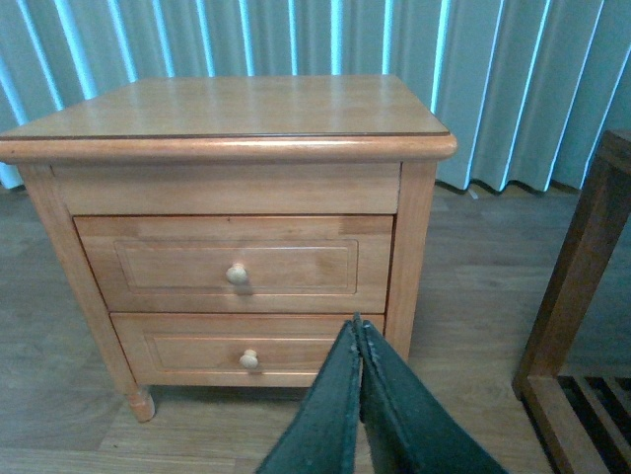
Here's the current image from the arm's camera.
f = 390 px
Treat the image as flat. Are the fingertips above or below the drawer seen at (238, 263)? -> Below
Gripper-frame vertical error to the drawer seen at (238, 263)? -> Down by 7.6 inches
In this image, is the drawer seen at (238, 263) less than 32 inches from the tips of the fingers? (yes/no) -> Yes
